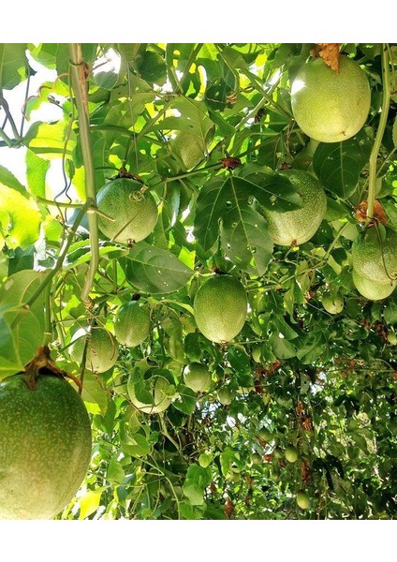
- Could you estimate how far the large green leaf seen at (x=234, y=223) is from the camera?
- 86.9 centimeters
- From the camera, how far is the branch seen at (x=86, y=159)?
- 71.0 centimeters
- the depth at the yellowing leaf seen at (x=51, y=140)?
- 93.5 centimeters
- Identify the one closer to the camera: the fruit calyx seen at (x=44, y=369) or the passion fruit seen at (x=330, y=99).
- the fruit calyx
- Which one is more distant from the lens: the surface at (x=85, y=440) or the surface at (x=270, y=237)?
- the surface at (x=270, y=237)
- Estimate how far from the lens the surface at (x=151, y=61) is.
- 91.2 centimeters
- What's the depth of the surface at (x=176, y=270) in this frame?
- 88.6 centimeters
